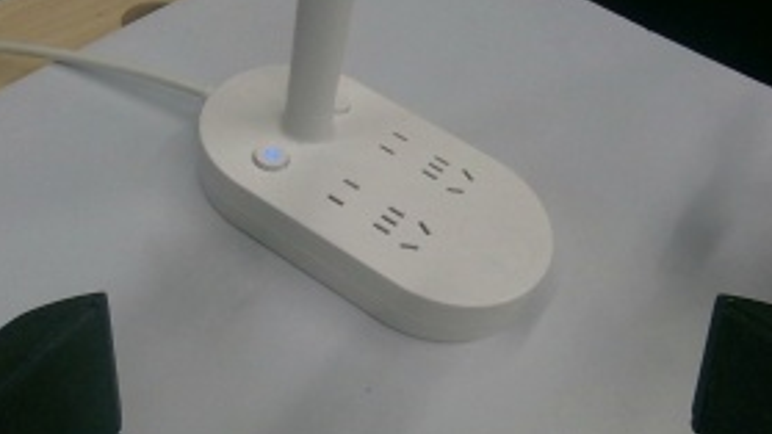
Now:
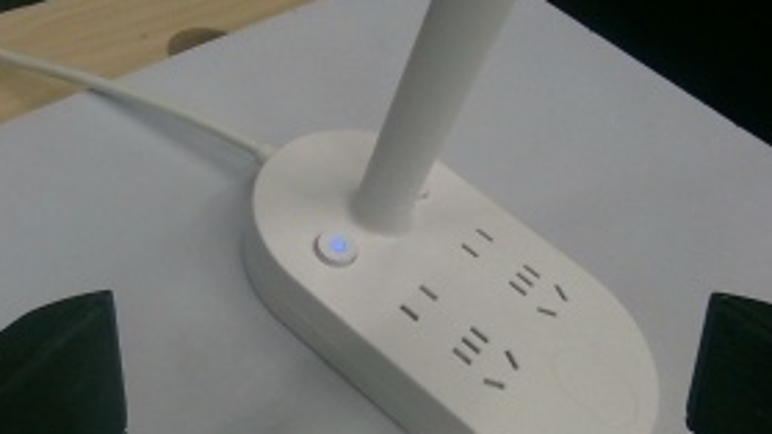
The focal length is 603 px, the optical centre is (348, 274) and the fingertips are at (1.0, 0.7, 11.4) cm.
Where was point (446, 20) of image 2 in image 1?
out of view
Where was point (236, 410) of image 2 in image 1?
[203, 295]
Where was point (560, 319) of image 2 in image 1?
[466, 194]
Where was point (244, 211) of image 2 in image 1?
[195, 140]
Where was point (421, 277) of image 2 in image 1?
[345, 173]
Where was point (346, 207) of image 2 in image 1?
[278, 126]
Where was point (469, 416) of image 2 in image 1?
[390, 272]
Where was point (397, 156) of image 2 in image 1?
[308, 76]
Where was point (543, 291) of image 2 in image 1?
[452, 175]
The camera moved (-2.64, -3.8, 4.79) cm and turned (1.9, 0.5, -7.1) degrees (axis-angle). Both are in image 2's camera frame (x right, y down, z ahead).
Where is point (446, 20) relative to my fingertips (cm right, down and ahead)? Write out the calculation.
In image 1: out of view, so can't triangulate
Depth ≈ 16.8 cm
Right of the camera = (x - centre x) × depth / focal length = (446 - 348) × 16.8 / 603 = 2.7 cm
Down from the camera = (y - centre y) × depth / focal length = (20 - 274) × 16.8 / 603 = -7.1 cm
Offset = (right, down, depth) - fingertips = (2.7, -7.1, 16.8) - (1.0, 0.7, 11.4) = (1.7, -7.8, 5.4) cm
Between the fingers? no
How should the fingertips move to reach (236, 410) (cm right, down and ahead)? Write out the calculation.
In image 1: (203, 295)
Lens distortion: small
Without the rotation = (203, 295) rotated by (-1.9, -0.5, 7.1) degrees = (195, 297)
Shift in y = 297 - 410 = -113 px
Pixels from centre = 297 - 274 = 23 px
Depth = (focal length × move down - pixels from centre × move ahead) / shift = (603 × (-3.8) - 23 × 4.79) / (-113) = (-2291.4 - 110.17) / (-113) = -2401.57 / (-113) = 21.3 cm
Right of the camera = (x - centre x) × depth / focal length = (236 - 348) × 21.3 / 603 = -4.0 cm
Down from the camera = (y - centre y) × depth / focal length = (410 - 274) × 21.3 / 603 = 4.8 cm
Offset = (right, down, depth) - fingertips = (-4.0, 4.8, 21.3) - (1.0, 0.7, 11.4) = (-5.0, 4.1, 9.9) cm
Between the fingers? no
